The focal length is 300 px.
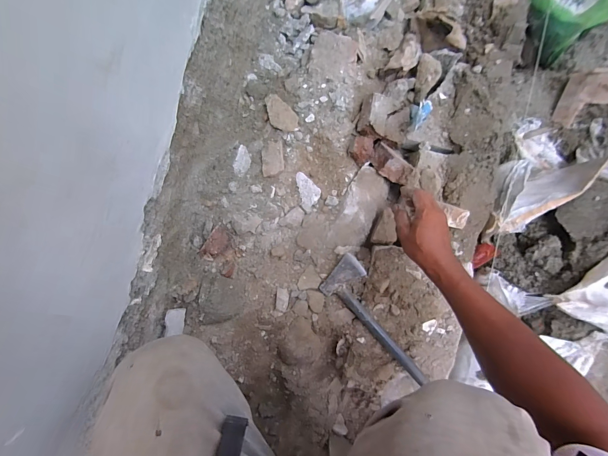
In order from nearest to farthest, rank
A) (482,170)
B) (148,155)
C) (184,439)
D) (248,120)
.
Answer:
(184,439), (148,155), (482,170), (248,120)

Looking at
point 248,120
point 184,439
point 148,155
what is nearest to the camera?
point 184,439

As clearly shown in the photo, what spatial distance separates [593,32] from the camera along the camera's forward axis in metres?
0.674

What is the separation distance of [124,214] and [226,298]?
24.9cm

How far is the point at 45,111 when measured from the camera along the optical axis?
0.925 feet

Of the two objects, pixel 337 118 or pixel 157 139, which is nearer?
pixel 157 139

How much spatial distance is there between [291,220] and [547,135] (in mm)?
625

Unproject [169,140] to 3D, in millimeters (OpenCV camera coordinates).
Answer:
(-214, -139, 476)

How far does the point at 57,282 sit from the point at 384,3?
78.1 cm

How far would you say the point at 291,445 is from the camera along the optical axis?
22.98 inches

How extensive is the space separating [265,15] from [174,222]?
51.0 cm

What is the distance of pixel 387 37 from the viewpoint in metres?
0.676

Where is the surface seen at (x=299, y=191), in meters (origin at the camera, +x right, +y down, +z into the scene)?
(-0.009, -0.078, 0.639)

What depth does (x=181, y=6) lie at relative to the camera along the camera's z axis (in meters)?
0.419

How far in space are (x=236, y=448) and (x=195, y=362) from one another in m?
0.100

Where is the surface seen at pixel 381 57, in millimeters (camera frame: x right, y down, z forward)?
(175, -386, 680)

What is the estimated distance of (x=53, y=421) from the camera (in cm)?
38.5

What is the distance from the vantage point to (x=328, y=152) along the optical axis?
2.151ft

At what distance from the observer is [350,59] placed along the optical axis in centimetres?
63.8

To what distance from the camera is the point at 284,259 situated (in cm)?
61.6

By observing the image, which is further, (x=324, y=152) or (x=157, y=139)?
(x=324, y=152)

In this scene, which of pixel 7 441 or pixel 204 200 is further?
pixel 204 200

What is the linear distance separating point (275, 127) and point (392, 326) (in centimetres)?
46.6
